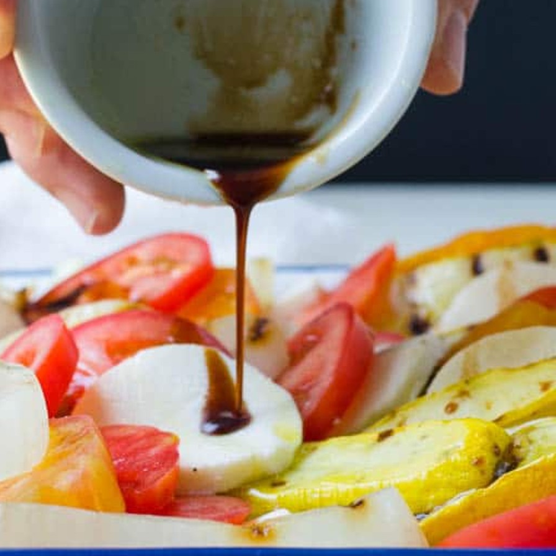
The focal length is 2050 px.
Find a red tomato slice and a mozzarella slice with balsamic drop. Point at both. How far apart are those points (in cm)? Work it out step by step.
Red tomato slice: pixel (141, 275), depth ≈ 55.6 cm
Mozzarella slice with balsamic drop: pixel (185, 414), depth ≈ 43.5 cm
Difference in the image plane ≈ 2.7 cm
Depth difference = 55.6 - 43.5 = 12.1 cm
Straight-line distance = sqrt(difference in the image plane^2 + depth difference^2) = sqrt(2.7^2 + 12.1^2) = 12.4 cm
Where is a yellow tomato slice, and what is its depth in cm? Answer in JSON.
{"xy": [66, 472], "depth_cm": 37.8}
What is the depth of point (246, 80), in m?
0.427
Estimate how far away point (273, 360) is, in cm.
48.4
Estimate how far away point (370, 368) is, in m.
0.467
